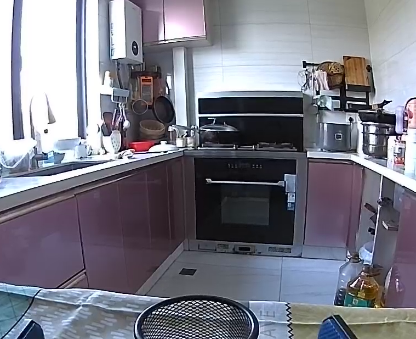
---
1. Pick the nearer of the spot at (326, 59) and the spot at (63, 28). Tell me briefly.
The spot at (63, 28), it seems.
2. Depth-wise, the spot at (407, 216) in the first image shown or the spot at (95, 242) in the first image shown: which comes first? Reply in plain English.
The spot at (407, 216) in the first image shown, by the look of it.
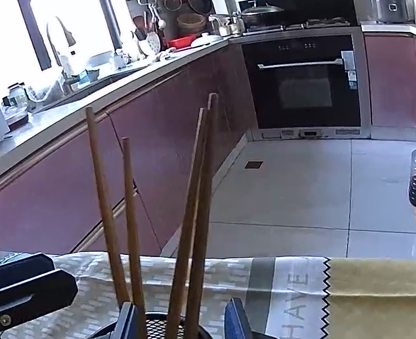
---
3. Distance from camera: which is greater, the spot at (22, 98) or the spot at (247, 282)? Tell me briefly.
Looks like the spot at (22, 98).
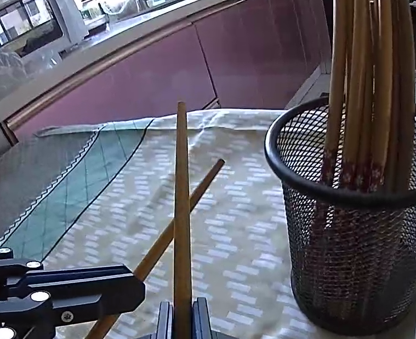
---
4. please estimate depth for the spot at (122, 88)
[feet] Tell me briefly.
About 2.8 feet from the camera.
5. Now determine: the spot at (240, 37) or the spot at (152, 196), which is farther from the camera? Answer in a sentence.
It would be the spot at (240, 37).
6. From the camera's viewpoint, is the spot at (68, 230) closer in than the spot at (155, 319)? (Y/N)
N
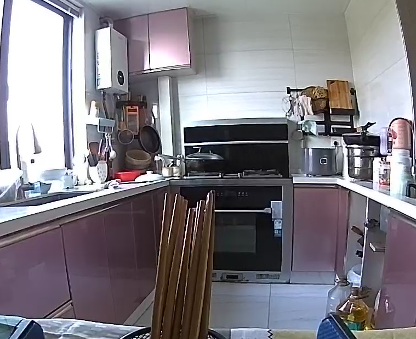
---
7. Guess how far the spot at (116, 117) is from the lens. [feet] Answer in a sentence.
It's roughly 9.0 feet from the lens.
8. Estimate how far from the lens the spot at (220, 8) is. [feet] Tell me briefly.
Roughly 8.9 feet.
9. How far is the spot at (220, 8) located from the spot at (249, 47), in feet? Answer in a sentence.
It comes to 1.4 feet.
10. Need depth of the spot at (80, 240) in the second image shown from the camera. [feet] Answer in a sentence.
It's about 3.3 feet away.
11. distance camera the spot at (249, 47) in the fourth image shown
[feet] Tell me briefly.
Roughly 9.4 feet from the viewpoint.
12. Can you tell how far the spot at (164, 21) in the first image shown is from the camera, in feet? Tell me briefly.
9.1 feet, roughly.
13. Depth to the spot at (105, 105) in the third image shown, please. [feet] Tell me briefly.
2.7 feet, roughly.
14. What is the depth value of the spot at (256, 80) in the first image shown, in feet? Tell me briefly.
9.7 feet from the camera.
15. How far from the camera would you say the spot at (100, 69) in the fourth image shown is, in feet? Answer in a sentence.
The camera is 8.1 feet from the spot at (100, 69) in the fourth image shown.
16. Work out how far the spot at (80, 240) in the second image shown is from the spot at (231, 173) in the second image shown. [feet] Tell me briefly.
Roughly 4.4 feet in a straight line.
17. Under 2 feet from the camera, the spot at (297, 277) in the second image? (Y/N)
Y
